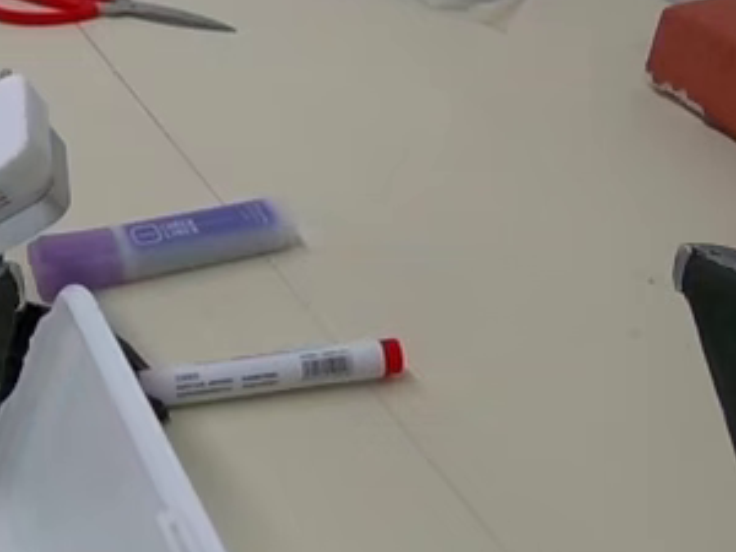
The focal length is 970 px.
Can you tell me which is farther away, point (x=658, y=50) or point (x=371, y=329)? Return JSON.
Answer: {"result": "point (x=658, y=50)"}
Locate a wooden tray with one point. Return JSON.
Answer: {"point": null}
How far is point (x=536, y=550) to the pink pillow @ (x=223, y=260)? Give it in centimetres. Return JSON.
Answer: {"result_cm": null}
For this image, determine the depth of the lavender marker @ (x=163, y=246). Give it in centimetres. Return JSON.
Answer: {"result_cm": 40.9}
